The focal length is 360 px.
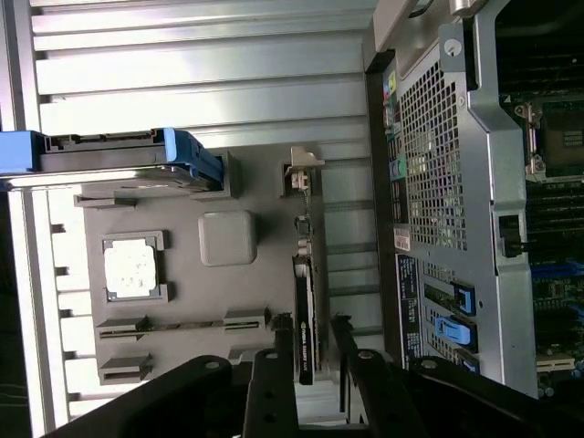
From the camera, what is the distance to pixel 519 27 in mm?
307

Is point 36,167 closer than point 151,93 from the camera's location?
Yes

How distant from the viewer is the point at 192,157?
0.19 metres

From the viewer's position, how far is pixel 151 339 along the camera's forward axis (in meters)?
0.33

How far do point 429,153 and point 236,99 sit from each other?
184 mm

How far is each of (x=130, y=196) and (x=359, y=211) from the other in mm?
203

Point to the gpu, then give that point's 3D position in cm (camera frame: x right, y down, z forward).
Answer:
[306,302], at (1.1, 5.6, 25.6)

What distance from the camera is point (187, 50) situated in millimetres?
330

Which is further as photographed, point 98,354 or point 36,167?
point 98,354

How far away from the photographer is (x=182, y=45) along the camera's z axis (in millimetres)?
330

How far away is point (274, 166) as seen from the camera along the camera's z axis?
32.9cm

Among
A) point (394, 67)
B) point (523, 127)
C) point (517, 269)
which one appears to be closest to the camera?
point (517, 269)

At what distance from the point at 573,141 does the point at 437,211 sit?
0.19 metres

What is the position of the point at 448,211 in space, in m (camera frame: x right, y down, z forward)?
(0.095, -0.007, 0.216)

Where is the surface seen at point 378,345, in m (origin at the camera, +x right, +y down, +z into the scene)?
(0.082, 0.115, 0.336)

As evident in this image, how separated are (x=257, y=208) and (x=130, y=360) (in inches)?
6.98

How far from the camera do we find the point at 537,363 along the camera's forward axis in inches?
12.27

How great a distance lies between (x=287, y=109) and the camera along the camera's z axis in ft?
1.09

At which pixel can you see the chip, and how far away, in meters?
(132, 268), 0.312 meters
